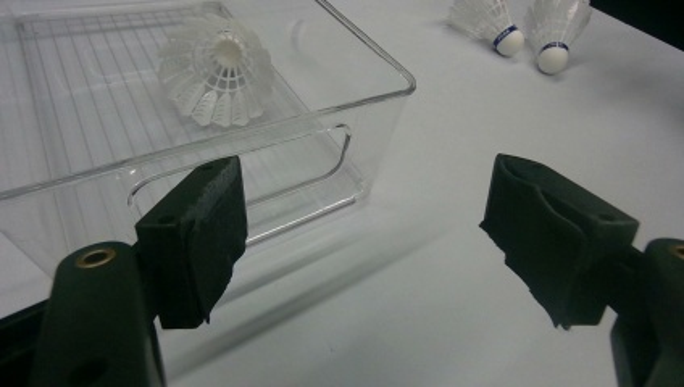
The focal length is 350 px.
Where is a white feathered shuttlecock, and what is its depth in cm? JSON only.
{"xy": [215, 73], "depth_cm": 23.6}
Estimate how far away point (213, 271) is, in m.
0.08
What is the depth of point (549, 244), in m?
0.08
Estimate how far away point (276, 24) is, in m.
0.32
